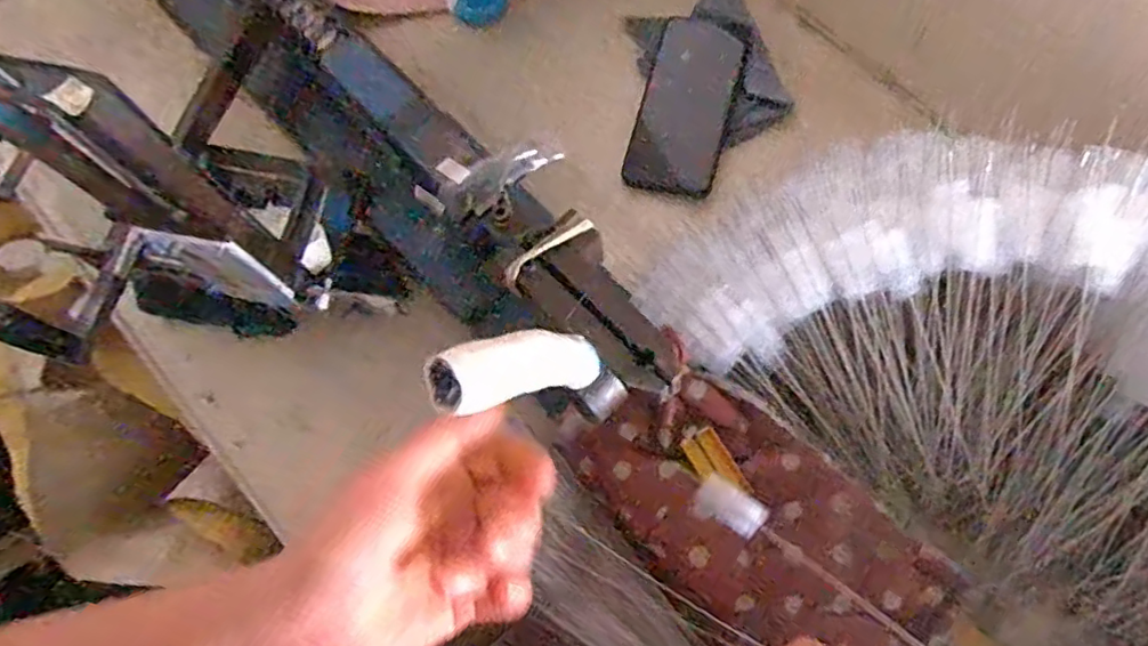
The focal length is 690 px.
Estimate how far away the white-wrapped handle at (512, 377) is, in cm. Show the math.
Edge pixels: (423, 376), (622, 383)
True size across the line of sight ≈ 8.8 cm
Apparent size = √((622 − 423)² + (383 − 376)²) = 199 px
Depth = focal length × true size / apparent size = 690 × 8.8 / 199 = 30.5 cm
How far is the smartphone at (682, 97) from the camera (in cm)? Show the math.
Edge pixels: (708, 22), (663, 195)
True size across the line of sight ≈ 15.0 cm
Apparent size = √((708 − 663)² + (195 − 22)²) = 179 px
Depth = focal length × true size / apparent size = 690 × 15.0 / 179 = 57.8 cm
